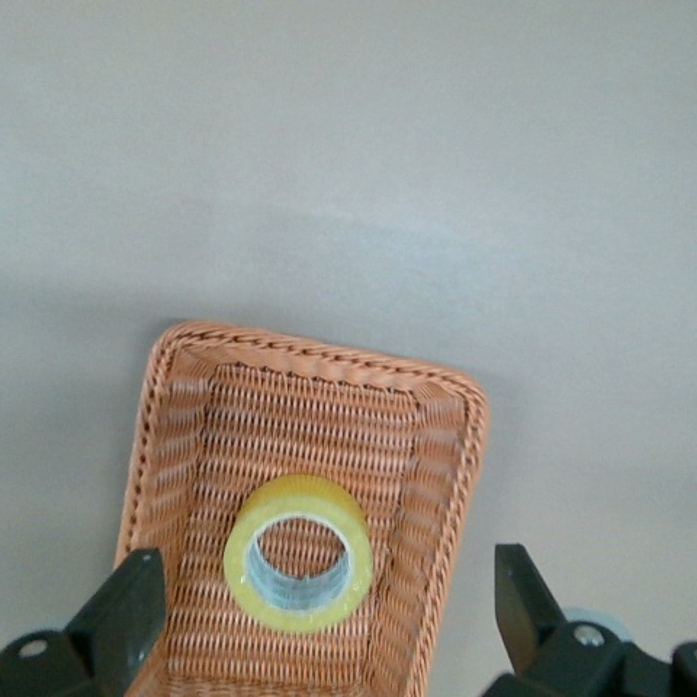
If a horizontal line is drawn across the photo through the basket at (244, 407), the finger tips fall below it.
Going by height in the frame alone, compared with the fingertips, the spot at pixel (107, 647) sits lower.
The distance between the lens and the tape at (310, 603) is 43.5 centimeters.
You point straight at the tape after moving 3.1 centimeters left and 16.7 centimeters down.
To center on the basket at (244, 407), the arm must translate left.
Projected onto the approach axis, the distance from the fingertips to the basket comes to 28.1 centimeters.
